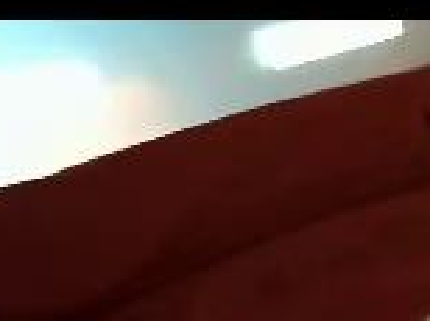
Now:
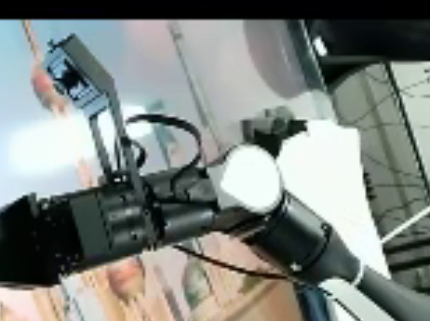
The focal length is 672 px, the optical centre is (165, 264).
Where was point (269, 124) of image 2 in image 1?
out of view
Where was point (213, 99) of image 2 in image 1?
out of view
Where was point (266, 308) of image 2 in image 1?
out of view
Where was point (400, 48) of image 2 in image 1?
out of view
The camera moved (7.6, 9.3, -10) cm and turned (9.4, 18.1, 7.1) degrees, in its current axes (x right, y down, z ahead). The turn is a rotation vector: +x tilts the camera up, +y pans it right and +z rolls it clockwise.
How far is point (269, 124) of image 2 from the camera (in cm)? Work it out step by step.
Same point in image 1: out of view, so can't triangulate
Estimated depth: about 95.0 cm
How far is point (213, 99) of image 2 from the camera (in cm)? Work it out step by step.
Same point in image 1: out of view, so can't triangulate
Estimated depth: about 91.6 cm
